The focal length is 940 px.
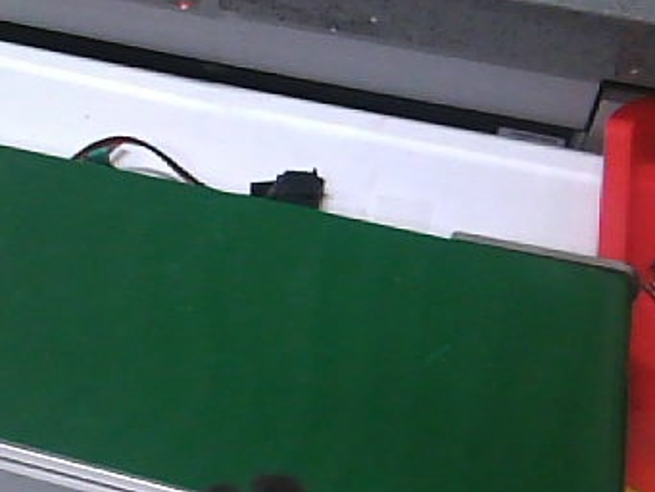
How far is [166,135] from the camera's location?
55.8 cm

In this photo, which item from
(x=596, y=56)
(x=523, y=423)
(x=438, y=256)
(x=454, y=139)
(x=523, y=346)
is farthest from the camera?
(x=454, y=139)

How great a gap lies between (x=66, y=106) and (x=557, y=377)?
343mm

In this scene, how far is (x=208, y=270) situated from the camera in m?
0.398

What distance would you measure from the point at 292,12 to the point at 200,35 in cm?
6.9

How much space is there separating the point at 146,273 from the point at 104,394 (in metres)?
0.062

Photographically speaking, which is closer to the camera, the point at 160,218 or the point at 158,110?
the point at 160,218

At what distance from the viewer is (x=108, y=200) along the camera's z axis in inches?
16.55

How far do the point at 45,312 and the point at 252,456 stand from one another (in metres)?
0.108

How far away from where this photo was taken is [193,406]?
0.353 meters

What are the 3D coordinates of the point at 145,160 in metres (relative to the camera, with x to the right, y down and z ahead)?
(-0.105, -0.049, 0.540)

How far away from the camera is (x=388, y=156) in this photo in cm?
55.7

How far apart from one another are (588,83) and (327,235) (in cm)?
21.3

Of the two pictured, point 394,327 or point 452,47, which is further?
point 452,47

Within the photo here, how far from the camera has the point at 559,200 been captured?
1.777ft

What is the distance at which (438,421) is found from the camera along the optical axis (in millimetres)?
356

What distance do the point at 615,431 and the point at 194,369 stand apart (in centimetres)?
15.9

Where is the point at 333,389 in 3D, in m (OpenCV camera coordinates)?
(0.002, 0.055, 0.362)

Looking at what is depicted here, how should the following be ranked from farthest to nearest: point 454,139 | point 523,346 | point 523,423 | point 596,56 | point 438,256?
point 454,139
point 596,56
point 438,256
point 523,346
point 523,423

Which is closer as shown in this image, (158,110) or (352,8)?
(352,8)

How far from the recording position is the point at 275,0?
0.539 metres

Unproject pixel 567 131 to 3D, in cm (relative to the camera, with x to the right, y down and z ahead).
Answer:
(14.0, -6.6, 57.9)

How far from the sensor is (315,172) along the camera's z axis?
52.4 centimetres
